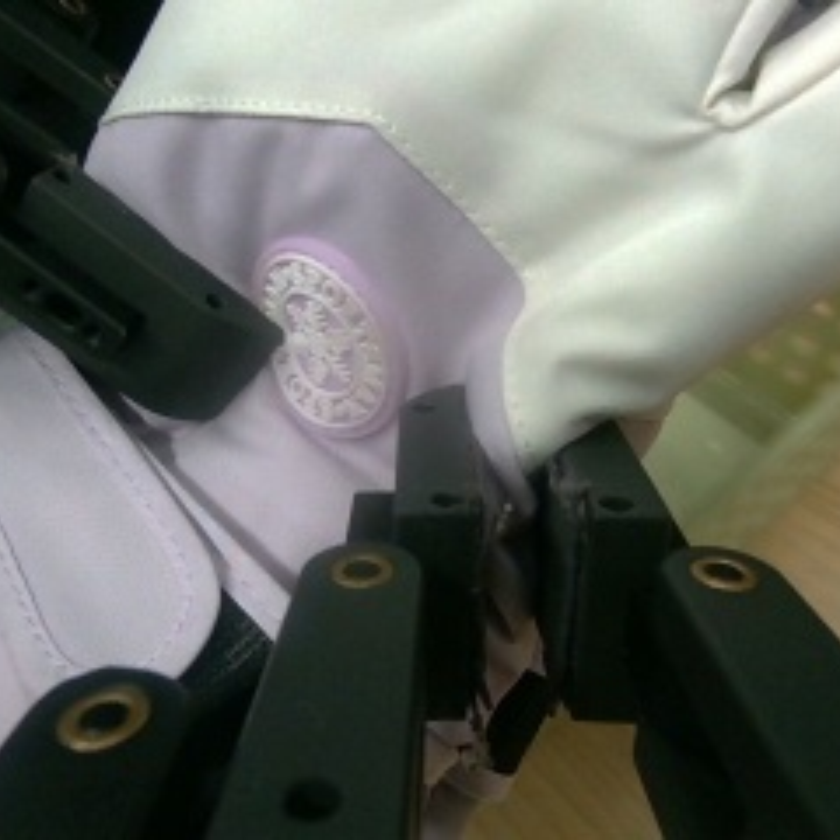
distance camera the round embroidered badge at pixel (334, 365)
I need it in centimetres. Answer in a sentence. Measured from the camera, the round embroidered badge at pixel (334, 365) is 10.1 cm away.
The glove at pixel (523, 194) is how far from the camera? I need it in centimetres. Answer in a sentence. From where the picture was taken, the glove at pixel (523, 194) is about 8.9 cm away.
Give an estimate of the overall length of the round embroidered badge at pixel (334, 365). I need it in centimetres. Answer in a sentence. The object referred to as the round embroidered badge at pixel (334, 365) is roughly 2.6 cm long.
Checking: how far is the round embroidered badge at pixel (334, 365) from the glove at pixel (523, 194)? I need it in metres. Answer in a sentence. A string stretched from the round embroidered badge at pixel (334, 365) to the glove at pixel (523, 194) would measure 0.033 m.
